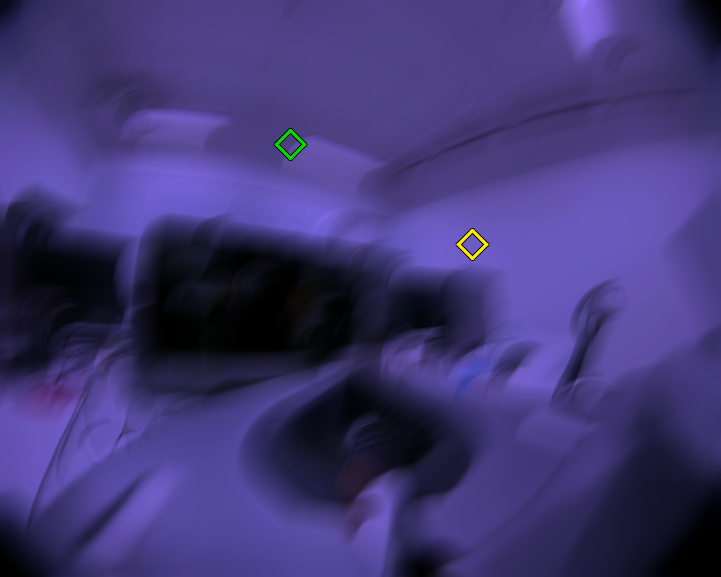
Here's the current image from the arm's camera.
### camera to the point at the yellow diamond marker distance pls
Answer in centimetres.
234 cm

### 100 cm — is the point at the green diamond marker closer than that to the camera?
no

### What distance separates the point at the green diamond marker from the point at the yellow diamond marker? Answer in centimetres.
322 cm

